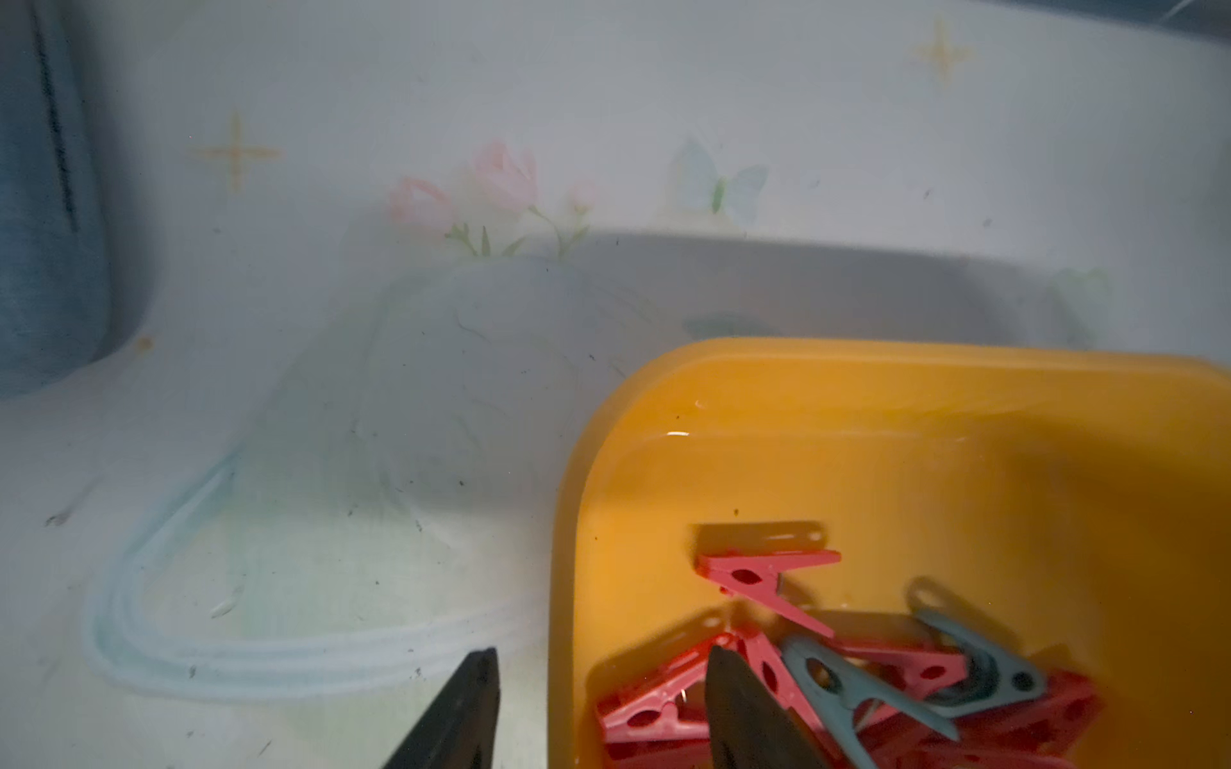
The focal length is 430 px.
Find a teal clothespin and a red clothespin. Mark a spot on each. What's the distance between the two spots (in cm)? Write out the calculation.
Teal clothespin: pixel (1002, 679), depth: about 17.3 cm
Red clothespin: pixel (745, 575), depth: about 16.9 cm
Gap in the image plane: about 11.3 cm
Depth gap = 17.3 - 16.9 = 0.4 cm
Distance = sqrt(gap in the image plane^2 + depth gap^2) = sqrt(11.3^2 + 0.4^2) = 11.3 cm
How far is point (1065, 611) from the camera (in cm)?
19.1
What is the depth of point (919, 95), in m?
0.22
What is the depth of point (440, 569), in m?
0.16
